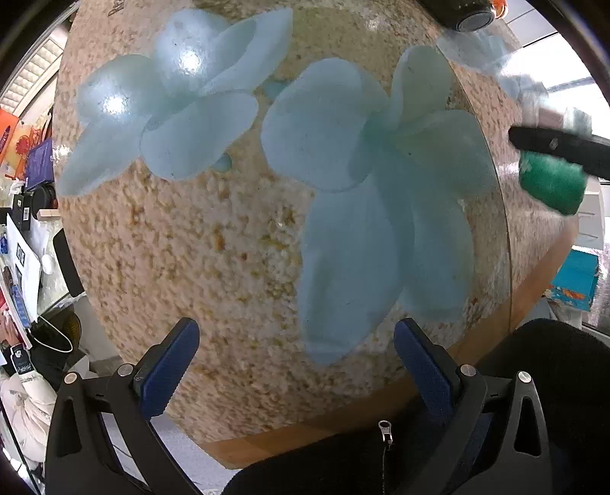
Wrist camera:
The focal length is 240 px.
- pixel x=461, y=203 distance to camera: 5.3 in
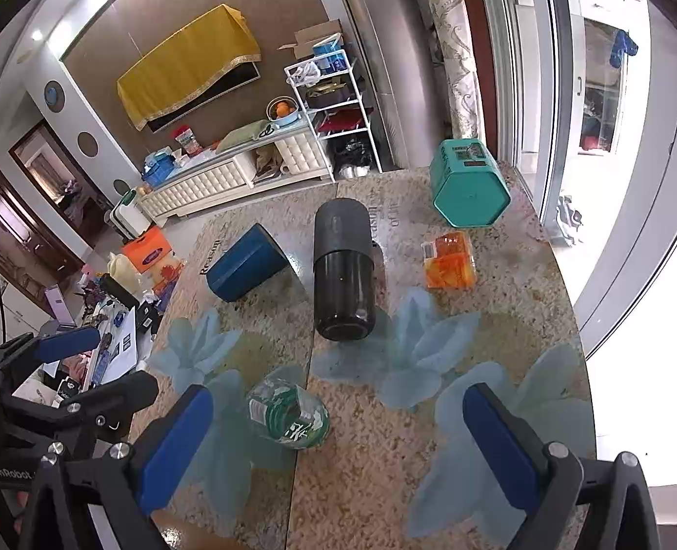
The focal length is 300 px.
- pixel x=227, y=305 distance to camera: 17.9 in
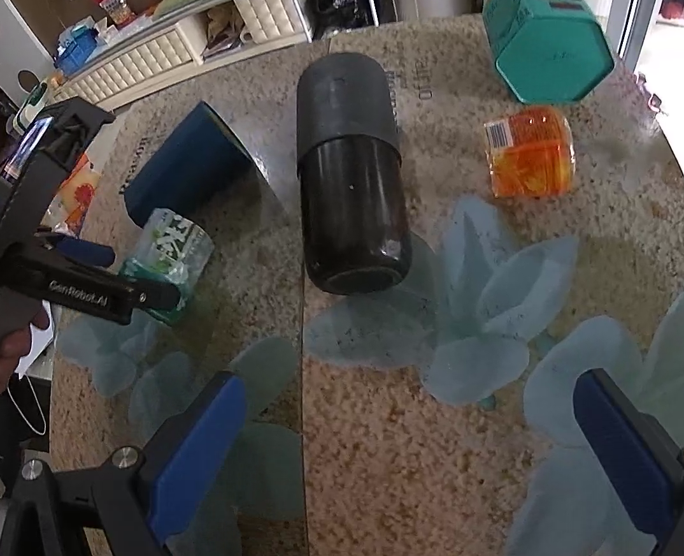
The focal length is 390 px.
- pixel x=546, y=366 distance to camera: 8.7 in
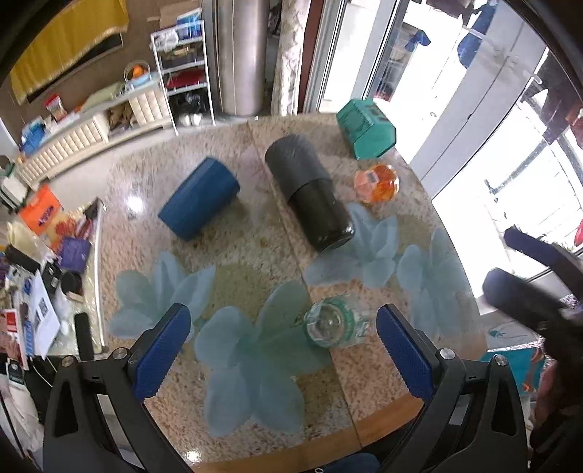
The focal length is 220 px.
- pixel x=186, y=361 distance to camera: 9.8 in
